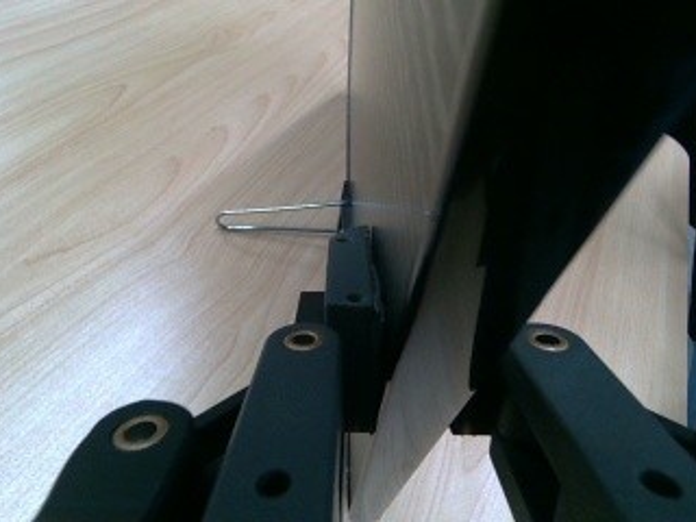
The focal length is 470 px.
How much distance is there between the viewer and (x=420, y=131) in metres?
0.06

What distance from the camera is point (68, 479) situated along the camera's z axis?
0.170 ft

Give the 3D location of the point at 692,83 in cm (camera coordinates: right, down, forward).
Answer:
(2.7, -1.4, 3.6)

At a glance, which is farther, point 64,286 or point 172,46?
point 172,46

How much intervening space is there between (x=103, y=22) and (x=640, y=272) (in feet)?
1.42

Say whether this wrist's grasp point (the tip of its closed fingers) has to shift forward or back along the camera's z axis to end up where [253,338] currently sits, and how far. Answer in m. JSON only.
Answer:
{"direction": "forward", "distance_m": 0.120}

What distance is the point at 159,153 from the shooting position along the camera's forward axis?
27.4 centimetres

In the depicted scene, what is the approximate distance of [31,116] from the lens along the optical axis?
259 millimetres

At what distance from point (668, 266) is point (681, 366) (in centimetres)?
9.6

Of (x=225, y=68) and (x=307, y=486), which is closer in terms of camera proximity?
(x=307, y=486)

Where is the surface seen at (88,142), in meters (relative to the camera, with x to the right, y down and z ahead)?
(-0.145, -0.066, 0.261)

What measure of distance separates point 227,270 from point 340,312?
0.18m

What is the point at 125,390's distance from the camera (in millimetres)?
200

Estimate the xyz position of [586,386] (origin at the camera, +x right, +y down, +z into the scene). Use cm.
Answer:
(3.3, 1.7, 6.5)

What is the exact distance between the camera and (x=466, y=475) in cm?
23.0

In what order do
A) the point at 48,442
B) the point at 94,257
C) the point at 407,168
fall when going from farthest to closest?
the point at 94,257
the point at 48,442
the point at 407,168

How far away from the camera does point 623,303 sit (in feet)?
1.12

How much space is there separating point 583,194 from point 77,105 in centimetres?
30.2

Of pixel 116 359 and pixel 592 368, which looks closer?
pixel 592 368

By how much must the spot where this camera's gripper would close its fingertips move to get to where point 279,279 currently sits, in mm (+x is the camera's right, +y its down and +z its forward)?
(-47, 8, 144)

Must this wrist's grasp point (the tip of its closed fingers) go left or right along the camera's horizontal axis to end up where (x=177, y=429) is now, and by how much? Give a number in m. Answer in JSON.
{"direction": "left", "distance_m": 0.031}

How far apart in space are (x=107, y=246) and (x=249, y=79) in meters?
0.17

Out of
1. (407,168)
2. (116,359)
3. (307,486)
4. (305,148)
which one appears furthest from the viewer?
(305,148)

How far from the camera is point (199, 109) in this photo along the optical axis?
0.994 feet

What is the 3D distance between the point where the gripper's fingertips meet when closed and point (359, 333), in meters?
0.03

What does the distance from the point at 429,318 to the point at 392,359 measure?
0.02 metres

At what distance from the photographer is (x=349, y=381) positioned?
0.08m
